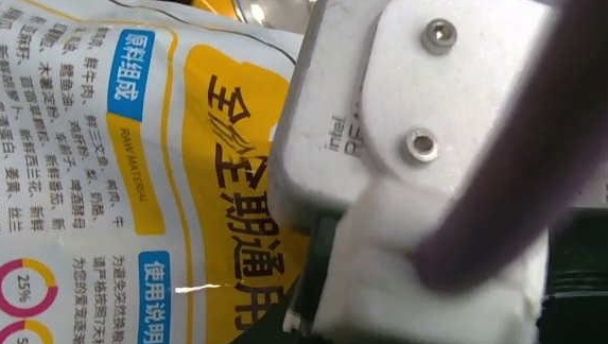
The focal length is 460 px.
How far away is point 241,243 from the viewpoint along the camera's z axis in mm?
152

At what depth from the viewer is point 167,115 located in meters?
0.146

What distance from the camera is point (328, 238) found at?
6.6 centimetres

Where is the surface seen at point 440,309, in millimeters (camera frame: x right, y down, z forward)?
(19, 19, 59)

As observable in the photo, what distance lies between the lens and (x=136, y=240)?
146 mm

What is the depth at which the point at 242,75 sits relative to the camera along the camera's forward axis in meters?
0.153

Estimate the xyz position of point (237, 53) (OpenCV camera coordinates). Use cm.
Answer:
(-2.1, -3.8, 15.4)

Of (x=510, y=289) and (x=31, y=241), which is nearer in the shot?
(x=510, y=289)

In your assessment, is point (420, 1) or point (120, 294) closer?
point (420, 1)

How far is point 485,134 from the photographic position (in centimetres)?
6.8

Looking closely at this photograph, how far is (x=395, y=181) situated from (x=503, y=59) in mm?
27

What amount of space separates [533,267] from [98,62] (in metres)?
0.130

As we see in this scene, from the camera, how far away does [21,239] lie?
0.449 feet

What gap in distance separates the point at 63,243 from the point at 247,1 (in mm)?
280

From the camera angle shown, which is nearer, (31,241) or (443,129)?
(443,129)

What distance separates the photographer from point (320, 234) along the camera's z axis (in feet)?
0.217

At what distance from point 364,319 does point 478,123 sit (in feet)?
0.112

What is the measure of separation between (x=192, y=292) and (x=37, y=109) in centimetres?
7.0

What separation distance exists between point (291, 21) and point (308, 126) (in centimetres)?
36.2

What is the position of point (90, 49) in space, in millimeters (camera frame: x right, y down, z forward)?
(-62, -36, 142)

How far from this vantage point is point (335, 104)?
0.070 metres
